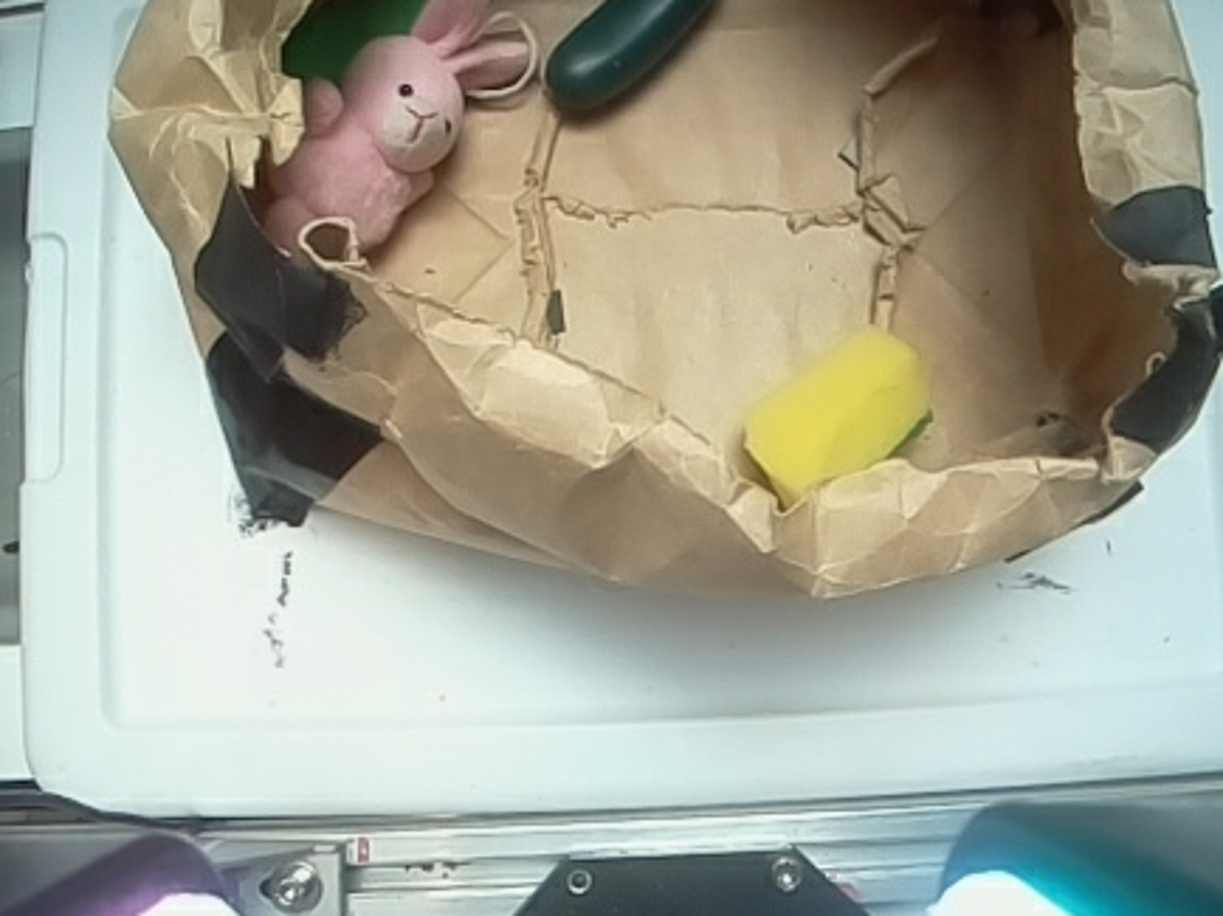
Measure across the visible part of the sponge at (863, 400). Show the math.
True size ≈ 5.4 cm
Opposite edges: (761, 469), (920, 363)
Size in pixels = √((920 − 761)² + (469 − 363)²) = 191 px
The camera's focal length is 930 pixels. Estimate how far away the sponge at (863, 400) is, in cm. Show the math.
Depth = focal length × true size / size in pixels = 930 × 5.4 / 191 = 26.3 cm
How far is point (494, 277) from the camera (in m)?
0.295
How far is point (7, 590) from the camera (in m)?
0.290
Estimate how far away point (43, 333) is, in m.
0.290
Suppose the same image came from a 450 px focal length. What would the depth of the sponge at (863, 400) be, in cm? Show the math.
Depth = focal length × true size / size in pixels = 450 × 5.4 / 191 = 12.7 cm
